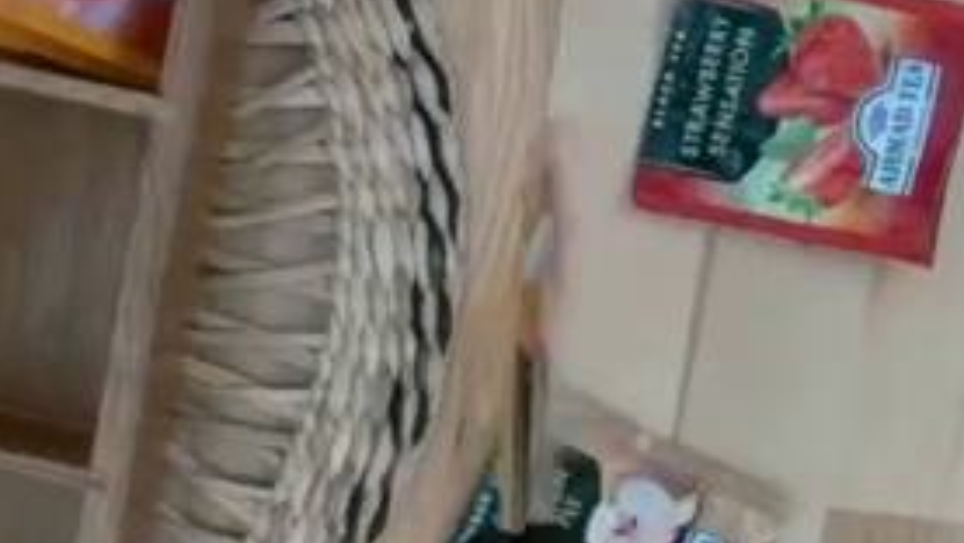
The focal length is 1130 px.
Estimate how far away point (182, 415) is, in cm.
28.3
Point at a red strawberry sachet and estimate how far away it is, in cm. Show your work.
Location: (819, 64)
Opposite edges: (662, 72), (956, 143)
Apparent size = √((956 − 662)² + (143 − 72)²) = 302 px
Real size ≈ 7.4 cm
Distance = focal length × real size / apparent size = 1130 × 7.4 / 302 = 27.7 cm
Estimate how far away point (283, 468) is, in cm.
28.5
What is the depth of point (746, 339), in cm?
28.7
